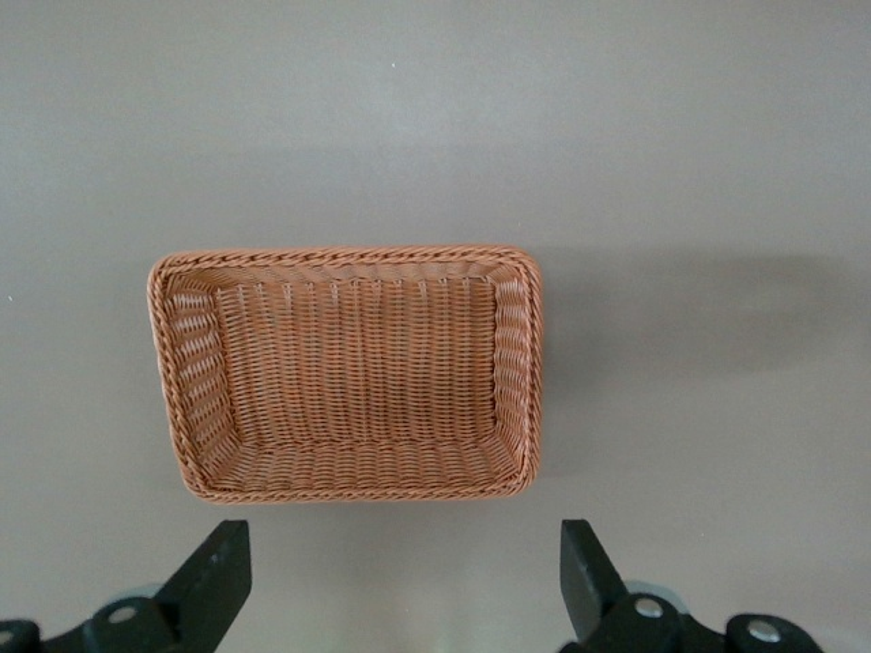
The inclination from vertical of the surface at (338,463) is 20 deg.
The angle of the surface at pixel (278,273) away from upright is 27 deg.
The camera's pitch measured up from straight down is 14 deg.
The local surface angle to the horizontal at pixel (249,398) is 1 deg.
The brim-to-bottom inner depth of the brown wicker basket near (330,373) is 5.8 cm.
